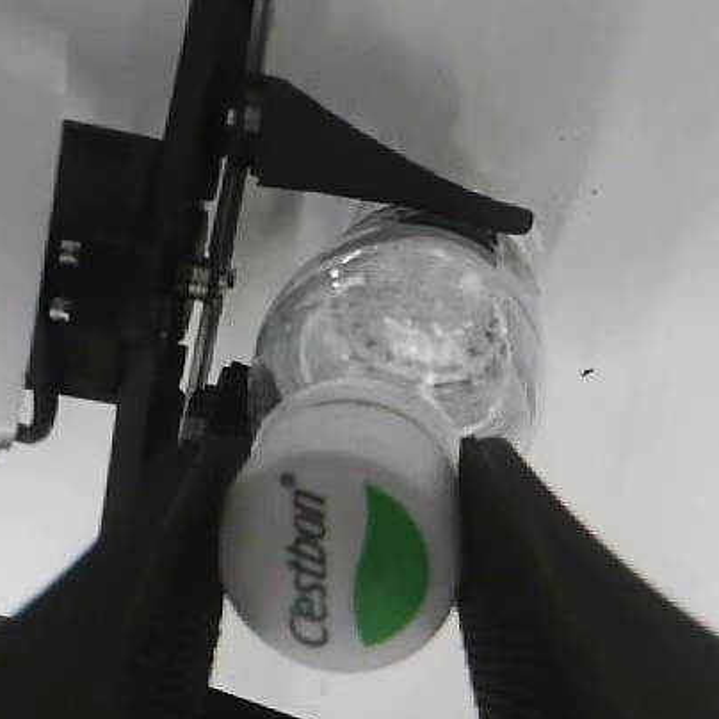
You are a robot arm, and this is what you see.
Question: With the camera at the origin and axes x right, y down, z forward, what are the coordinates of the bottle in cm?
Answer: (0.8, 0.5, 15.8)

